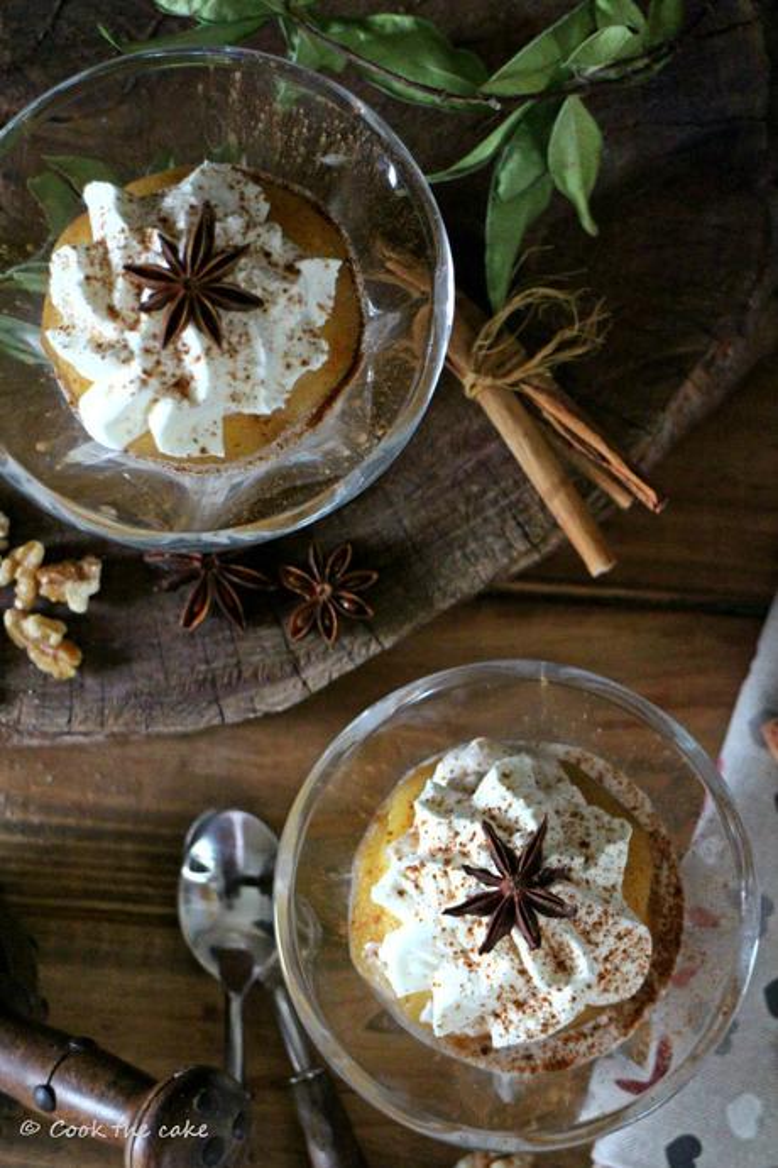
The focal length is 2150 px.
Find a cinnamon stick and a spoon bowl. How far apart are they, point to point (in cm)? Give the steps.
Cinnamon stick: at (531, 447), depth ≈ 54.5 cm
Spoon bowl: at (229, 891), depth ≈ 56.6 cm
Offset in the image plane ≈ 13.9 cm
Depth offset = 56.6 - 54.5 = 2.1 cm
Straight-line distance = √(offset in the image plane² + depth offset²) = √(13.9² + 2.1²) = 14.1 cm
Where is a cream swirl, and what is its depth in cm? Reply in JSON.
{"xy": [509, 967], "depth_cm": 50.2}
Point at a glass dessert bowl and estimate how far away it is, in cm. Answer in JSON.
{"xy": [530, 903], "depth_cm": 49.3}
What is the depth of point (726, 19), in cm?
54.8
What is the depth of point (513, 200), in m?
0.54
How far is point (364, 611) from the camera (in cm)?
55.6
